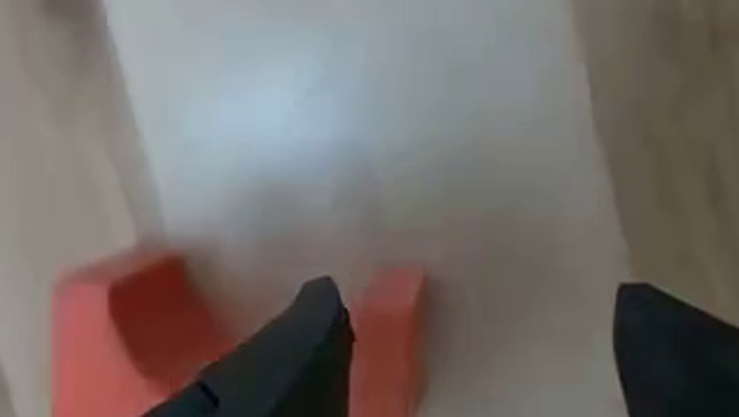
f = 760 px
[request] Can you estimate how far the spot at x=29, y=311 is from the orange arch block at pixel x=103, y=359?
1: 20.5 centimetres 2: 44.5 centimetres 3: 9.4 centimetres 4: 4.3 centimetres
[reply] 4: 4.3 centimetres
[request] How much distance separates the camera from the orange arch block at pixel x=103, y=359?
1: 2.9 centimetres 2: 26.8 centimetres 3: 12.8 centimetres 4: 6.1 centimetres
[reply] 3: 12.8 centimetres
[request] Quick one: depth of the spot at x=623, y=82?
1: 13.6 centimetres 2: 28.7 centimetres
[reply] 1: 13.6 centimetres
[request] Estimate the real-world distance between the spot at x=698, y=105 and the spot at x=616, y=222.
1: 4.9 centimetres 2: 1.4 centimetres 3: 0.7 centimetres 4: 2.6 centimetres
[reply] 4: 2.6 centimetres
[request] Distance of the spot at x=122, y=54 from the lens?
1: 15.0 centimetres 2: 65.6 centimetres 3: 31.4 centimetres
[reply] 1: 15.0 centimetres
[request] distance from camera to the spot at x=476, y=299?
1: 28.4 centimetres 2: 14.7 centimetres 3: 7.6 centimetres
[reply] 2: 14.7 centimetres
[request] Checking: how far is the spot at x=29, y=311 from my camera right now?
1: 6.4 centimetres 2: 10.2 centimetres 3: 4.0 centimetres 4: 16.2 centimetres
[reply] 4: 16.2 centimetres
